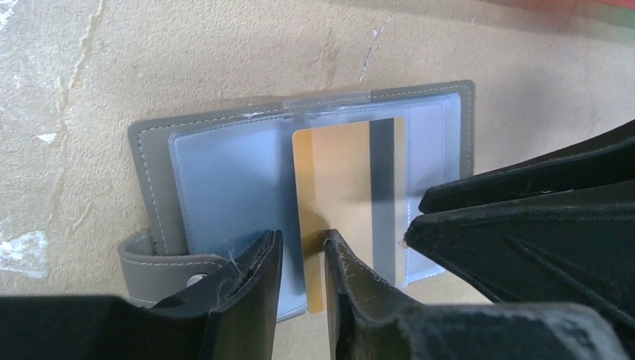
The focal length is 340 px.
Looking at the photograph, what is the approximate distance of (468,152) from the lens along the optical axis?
193 millimetres

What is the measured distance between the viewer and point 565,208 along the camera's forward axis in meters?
0.097

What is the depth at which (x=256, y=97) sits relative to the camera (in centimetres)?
13.9

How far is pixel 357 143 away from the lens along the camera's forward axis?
0.151 m

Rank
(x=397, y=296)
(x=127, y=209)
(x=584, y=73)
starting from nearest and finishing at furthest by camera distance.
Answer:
1. (x=397, y=296)
2. (x=127, y=209)
3. (x=584, y=73)

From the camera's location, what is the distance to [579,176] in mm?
119

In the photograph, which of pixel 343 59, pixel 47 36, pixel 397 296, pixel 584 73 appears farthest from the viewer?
pixel 584 73

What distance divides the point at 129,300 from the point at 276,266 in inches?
2.44

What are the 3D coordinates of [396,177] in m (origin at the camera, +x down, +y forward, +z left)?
(-0.001, 0.165, -0.038)

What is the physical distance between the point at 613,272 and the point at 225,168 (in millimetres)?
129

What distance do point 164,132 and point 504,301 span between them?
13.7 cm

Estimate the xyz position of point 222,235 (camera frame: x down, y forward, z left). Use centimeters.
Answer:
(2.2, 13.7, 3.8)

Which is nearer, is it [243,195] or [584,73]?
[243,195]

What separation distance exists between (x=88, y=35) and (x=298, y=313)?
0.474 feet

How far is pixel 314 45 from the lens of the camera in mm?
145

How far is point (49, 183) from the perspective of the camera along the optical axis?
11.5cm

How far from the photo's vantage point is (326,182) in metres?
0.146

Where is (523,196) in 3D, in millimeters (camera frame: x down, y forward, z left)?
(7, 131, -80)

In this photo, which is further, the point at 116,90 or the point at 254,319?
the point at 116,90

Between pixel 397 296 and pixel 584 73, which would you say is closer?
pixel 397 296

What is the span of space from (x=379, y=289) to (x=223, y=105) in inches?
3.64

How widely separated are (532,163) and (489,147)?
0.085 metres

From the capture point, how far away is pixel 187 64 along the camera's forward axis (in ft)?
0.413
